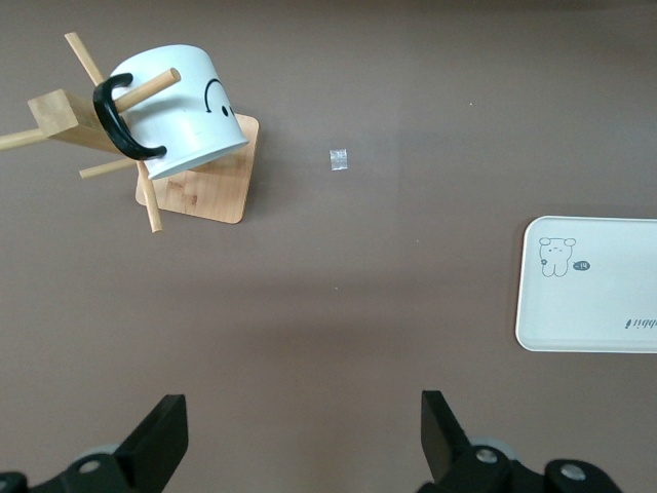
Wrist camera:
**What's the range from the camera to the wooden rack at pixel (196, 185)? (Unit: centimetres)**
59.7 cm

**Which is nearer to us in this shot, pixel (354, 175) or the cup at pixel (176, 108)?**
the cup at pixel (176, 108)

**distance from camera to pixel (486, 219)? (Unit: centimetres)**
62.1 cm

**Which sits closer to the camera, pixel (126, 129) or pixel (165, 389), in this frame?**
pixel (126, 129)

